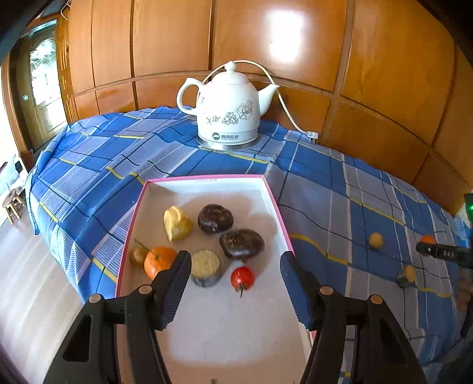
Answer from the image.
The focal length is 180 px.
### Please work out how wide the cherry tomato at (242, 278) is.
Close to 25 millimetres.

